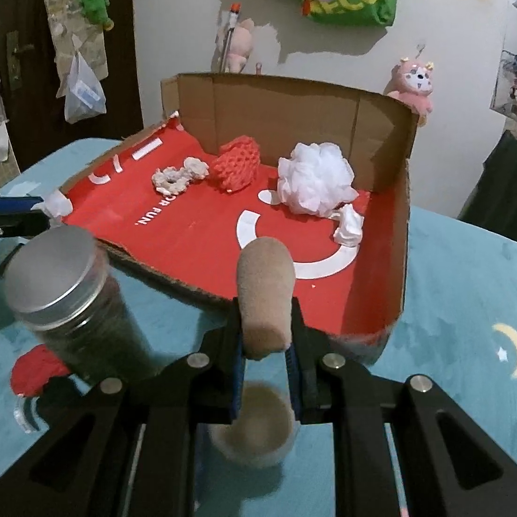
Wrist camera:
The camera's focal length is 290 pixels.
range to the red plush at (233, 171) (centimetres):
34.7
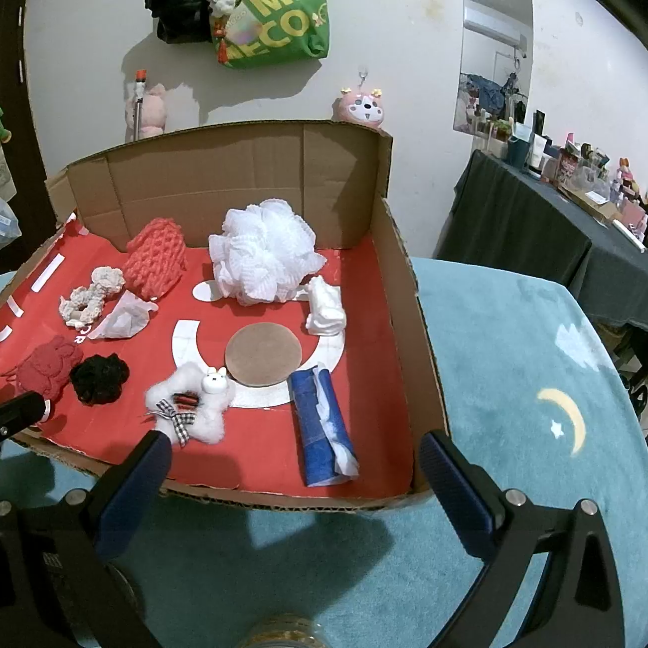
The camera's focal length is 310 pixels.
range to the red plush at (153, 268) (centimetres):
24.4
